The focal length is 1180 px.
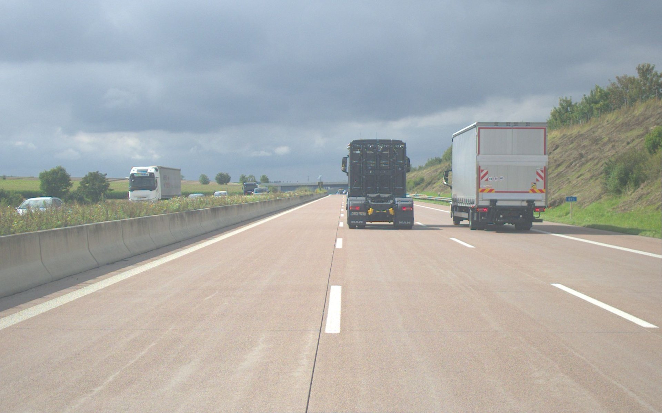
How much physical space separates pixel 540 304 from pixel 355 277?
5085 millimetres

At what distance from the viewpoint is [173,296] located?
16.3 meters

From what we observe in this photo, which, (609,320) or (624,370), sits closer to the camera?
(624,370)

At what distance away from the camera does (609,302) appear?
52.6 ft

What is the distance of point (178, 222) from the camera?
32607mm

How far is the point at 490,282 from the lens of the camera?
19213 millimetres

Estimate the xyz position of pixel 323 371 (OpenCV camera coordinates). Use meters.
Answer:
(-0.05, 1.40, 9.87)

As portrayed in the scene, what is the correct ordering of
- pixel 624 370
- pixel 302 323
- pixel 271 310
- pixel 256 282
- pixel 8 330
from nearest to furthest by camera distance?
pixel 624 370 → pixel 8 330 → pixel 302 323 → pixel 271 310 → pixel 256 282

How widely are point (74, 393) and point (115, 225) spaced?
1557 cm

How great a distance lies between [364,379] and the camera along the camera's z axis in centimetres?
945

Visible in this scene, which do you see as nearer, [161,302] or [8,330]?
[8,330]

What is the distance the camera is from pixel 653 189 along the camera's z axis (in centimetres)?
6346

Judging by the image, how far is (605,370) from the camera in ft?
32.9

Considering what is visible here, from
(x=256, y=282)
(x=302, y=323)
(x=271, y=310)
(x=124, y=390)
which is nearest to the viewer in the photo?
(x=124, y=390)

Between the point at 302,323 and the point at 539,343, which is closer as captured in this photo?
the point at 539,343

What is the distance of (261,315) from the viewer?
46.3 feet

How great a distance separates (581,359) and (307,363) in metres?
2.51

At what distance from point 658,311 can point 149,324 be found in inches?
251

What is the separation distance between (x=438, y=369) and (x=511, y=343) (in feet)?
6.44

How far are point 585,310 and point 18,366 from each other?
7.61 metres

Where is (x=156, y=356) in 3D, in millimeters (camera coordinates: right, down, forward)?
(-1563, 1389, 10693)

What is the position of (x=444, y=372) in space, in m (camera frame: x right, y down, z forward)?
(0.96, 1.40, 9.76)

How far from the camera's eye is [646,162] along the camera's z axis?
6661 centimetres
